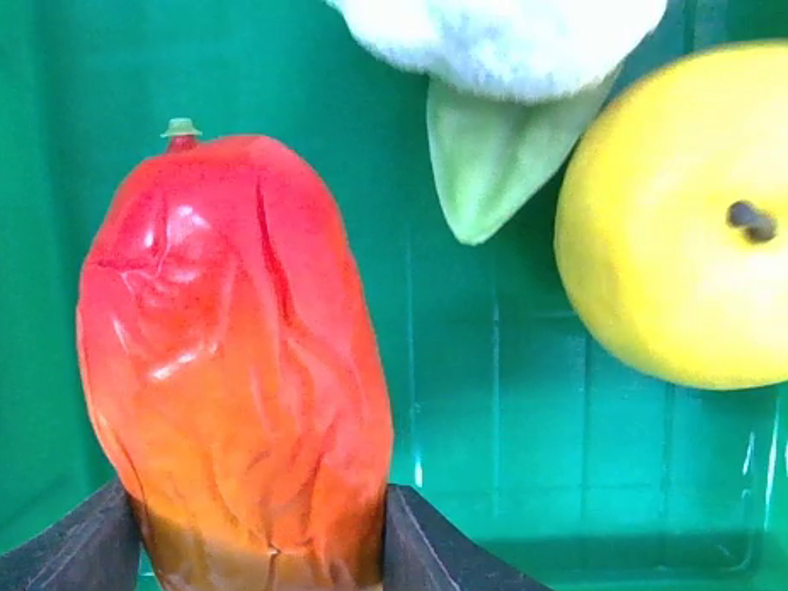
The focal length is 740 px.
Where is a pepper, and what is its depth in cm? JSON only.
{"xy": [234, 382], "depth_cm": 11.5}
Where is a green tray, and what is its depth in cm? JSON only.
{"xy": [664, 494], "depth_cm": 23.2}
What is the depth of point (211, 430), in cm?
11.8
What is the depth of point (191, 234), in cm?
11.0
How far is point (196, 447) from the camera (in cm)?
11.9
